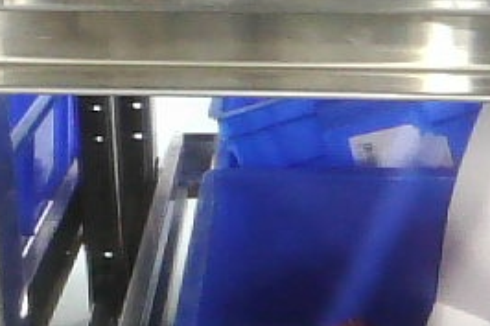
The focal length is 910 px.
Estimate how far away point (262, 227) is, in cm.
92.6
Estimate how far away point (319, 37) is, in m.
0.336
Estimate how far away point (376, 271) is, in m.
0.929
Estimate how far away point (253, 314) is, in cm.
95.0
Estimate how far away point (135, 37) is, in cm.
34.2
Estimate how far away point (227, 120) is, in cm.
96.0
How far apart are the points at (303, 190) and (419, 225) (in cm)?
12.1
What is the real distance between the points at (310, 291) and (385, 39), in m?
0.653
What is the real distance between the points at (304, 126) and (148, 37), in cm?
62.3
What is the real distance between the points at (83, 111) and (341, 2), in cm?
98.2
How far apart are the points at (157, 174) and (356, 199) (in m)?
0.434
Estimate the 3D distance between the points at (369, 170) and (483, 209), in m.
0.124
